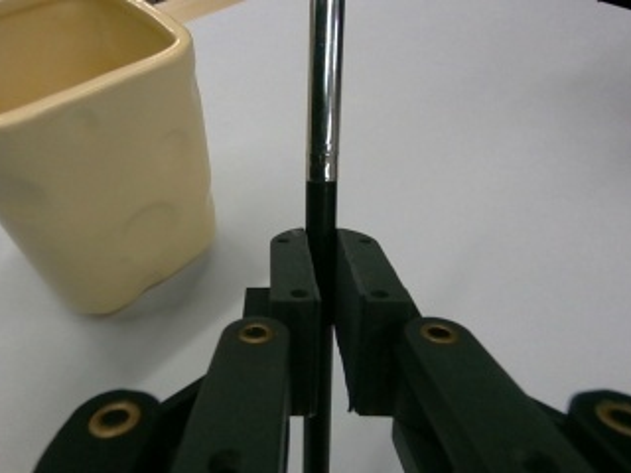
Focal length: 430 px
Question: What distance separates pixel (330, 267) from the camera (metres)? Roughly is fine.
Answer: 0.11

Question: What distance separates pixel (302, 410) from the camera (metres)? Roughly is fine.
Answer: 0.08

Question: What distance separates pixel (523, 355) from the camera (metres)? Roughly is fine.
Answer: 0.20

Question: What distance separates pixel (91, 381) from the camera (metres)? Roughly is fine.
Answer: 0.17

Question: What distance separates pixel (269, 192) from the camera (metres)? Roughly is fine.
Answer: 0.26

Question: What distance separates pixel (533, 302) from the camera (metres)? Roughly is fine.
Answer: 0.22

